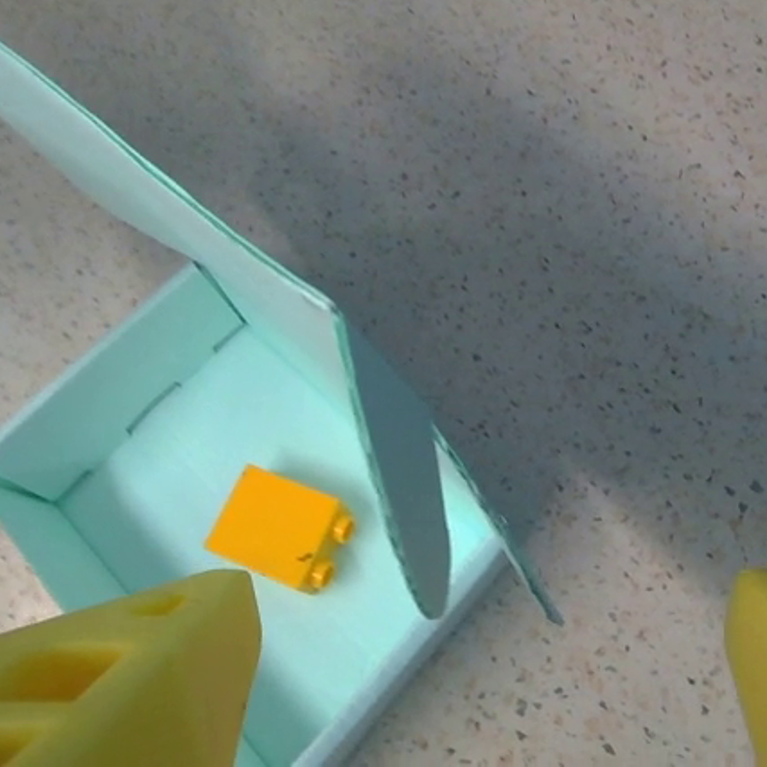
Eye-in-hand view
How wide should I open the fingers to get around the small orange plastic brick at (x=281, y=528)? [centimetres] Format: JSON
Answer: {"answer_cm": 4.1}
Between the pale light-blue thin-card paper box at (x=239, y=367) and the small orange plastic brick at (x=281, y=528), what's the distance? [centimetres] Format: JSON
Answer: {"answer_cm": 7.7}
